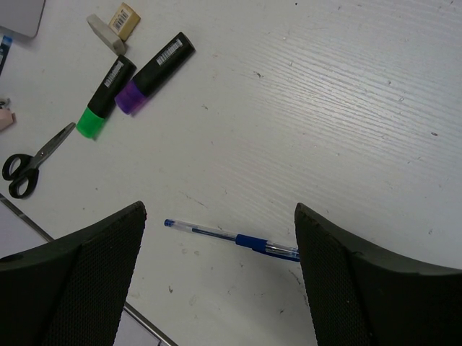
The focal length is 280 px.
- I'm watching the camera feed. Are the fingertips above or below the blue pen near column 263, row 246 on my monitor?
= Above
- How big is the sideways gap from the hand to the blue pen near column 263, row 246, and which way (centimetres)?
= right: 3.6
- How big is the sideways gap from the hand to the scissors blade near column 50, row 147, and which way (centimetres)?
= left: 24.1
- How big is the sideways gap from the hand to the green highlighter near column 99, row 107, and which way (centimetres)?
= left: 14.8
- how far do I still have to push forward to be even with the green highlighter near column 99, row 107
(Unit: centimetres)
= 18.7
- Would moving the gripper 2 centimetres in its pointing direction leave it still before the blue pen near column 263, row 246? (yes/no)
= Yes
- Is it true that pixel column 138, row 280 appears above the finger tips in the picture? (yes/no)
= No
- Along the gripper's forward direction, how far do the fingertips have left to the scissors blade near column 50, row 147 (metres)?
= 0.190
